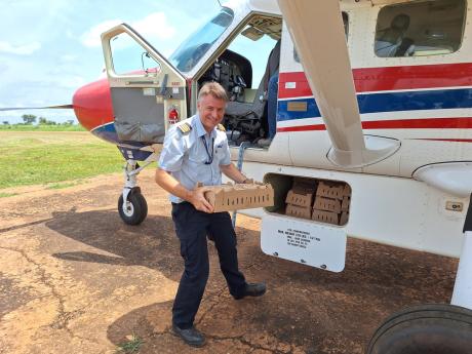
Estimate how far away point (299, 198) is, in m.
3.736
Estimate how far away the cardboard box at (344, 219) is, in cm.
362.7
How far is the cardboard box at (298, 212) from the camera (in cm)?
372.9
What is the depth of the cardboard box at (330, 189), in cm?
365.4
